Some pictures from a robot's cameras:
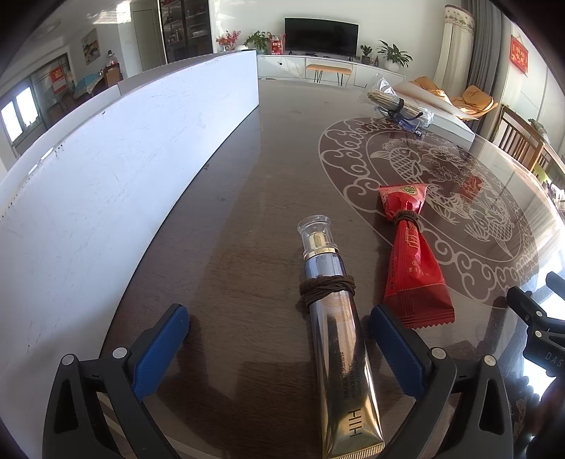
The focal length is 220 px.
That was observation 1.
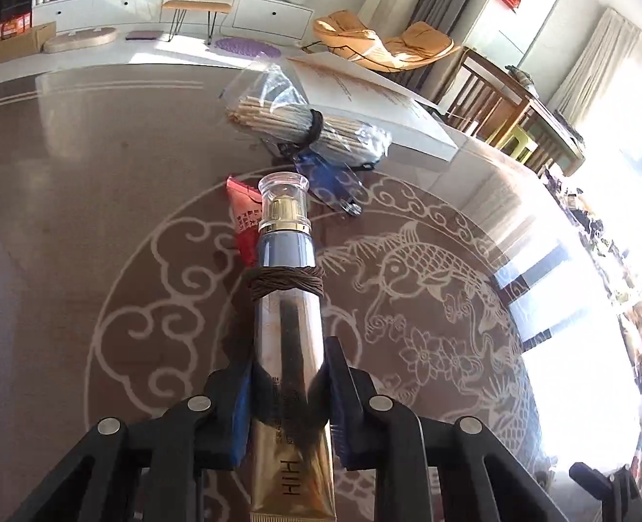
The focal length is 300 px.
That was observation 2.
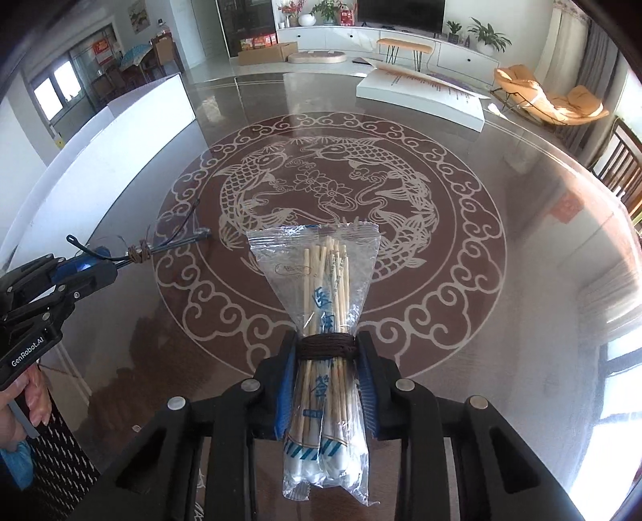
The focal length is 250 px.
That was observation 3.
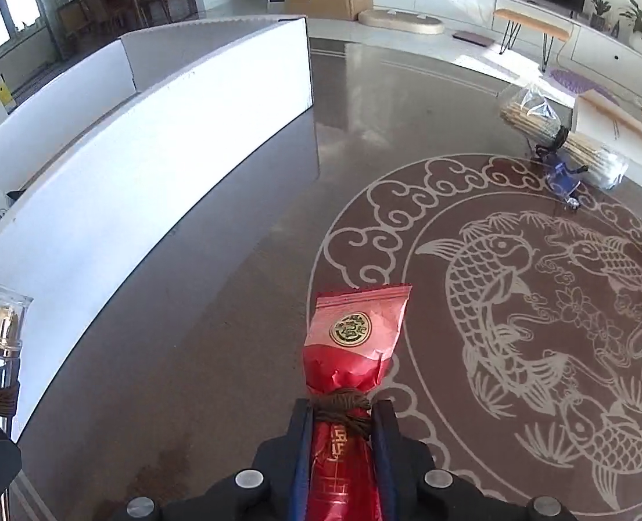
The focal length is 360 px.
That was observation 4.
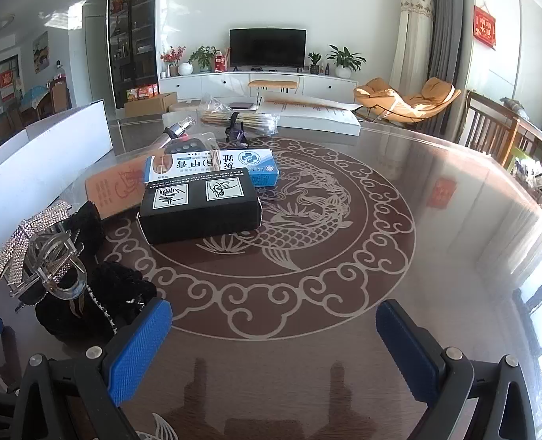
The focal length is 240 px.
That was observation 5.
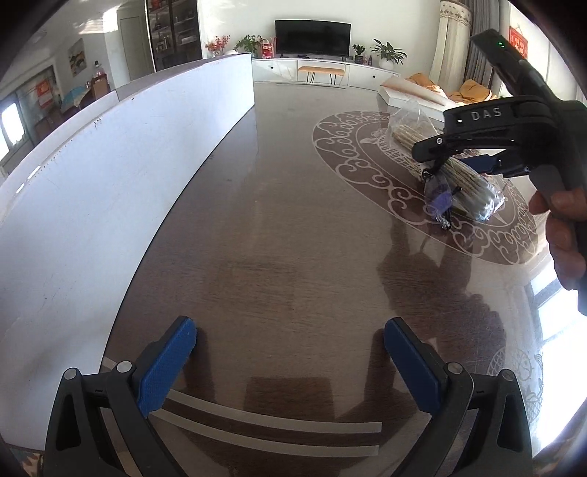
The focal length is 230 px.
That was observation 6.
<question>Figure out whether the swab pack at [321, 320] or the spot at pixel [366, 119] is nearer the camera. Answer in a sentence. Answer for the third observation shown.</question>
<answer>The swab pack at [321, 320] is nearer.</answer>
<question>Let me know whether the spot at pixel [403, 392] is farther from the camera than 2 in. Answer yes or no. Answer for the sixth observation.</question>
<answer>yes</answer>
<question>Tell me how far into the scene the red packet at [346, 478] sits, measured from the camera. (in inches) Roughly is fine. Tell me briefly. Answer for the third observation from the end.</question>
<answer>Maybe 4 in.</answer>
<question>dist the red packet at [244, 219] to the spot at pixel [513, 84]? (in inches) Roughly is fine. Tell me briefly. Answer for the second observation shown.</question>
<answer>approx 91 in</answer>
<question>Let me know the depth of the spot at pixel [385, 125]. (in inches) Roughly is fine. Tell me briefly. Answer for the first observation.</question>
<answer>Around 11 in.</answer>
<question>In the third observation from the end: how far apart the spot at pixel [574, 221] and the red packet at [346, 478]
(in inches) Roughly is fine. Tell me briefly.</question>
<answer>Roughly 11 in in a straight line.</answer>
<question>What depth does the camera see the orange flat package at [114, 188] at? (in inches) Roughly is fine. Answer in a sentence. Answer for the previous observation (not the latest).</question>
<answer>I'd estimate 9 in.</answer>
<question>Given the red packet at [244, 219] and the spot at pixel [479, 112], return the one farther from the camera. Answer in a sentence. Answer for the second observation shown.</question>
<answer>The spot at pixel [479, 112], it's more distant.</answer>
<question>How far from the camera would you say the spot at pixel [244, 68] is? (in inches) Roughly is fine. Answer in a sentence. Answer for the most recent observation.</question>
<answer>That's 10 in.</answer>
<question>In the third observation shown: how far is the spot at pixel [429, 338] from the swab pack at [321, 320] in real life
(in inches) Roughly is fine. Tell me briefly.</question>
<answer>roughly 3 in</answer>
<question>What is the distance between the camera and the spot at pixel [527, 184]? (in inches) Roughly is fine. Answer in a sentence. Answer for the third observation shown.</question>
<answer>I'd estimate 9 in.</answer>
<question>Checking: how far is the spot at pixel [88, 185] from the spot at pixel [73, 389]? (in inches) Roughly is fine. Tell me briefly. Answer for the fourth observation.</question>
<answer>5 in</answer>
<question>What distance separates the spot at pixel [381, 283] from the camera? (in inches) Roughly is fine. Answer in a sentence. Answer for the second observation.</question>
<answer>Its depth is about 8 in.</answer>
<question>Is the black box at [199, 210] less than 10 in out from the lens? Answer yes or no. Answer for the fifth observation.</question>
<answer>yes</answer>
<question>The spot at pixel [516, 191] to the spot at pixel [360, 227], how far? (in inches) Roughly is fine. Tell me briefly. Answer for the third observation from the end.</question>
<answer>Around 5 in, point to point.</answer>
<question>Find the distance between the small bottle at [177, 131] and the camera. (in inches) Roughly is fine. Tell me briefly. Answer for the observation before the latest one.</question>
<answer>Close to 12 in.</answer>
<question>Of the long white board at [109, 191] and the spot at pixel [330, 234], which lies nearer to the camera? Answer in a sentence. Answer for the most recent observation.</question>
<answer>The long white board at [109, 191] is in front.</answer>
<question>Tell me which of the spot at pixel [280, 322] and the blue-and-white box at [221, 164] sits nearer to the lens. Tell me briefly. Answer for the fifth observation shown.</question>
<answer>Going with the spot at pixel [280, 322].</answer>
